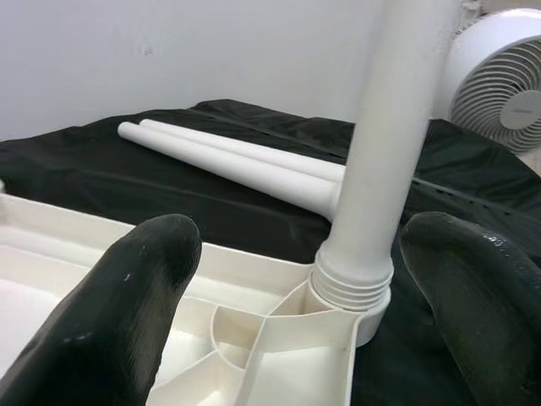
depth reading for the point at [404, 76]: 0.17 m
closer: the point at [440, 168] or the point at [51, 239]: the point at [51, 239]
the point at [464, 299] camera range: 0.07 m
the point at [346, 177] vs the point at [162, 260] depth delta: 0.14 m
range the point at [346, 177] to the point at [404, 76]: 0.07 m
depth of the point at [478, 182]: 0.40 m
